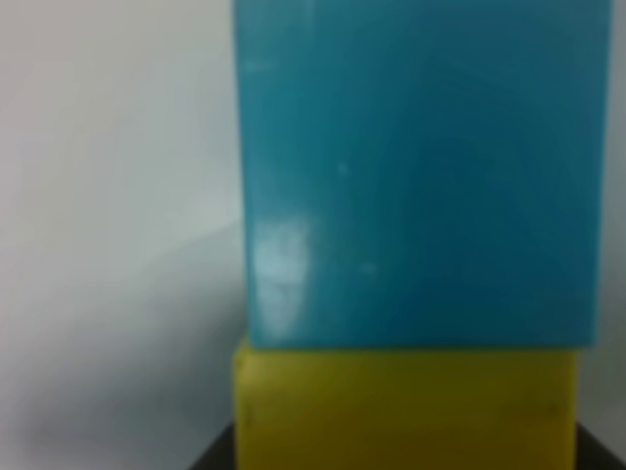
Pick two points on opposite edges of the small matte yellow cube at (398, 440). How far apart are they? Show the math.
Physical span ≈ 4.4 cm
Edge pixels: (236, 440), (574, 440)
Span in pixels = 574 - 236 = 338 px
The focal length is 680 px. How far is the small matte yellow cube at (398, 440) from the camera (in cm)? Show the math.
Distance from the camera = focal length · physical span / span in pixels = 680 · 4.4 / 338 = 8.9 cm
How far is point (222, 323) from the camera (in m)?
0.121
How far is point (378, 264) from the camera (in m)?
0.084
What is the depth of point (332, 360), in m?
0.088
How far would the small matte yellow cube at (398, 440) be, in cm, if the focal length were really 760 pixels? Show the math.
Distance from the camera = focal length · physical span / span in pixels = 760 · 4.4 / 338 = 9.9 cm
